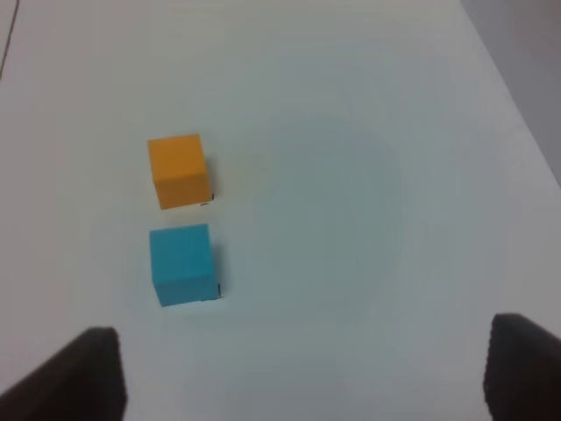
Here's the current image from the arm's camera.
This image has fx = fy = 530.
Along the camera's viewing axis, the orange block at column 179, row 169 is 403 mm out.
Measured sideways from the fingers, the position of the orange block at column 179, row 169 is 72 mm to the left.
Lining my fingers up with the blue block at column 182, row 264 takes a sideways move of 63 mm to the left.
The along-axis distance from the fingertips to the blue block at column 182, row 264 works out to 219 mm.
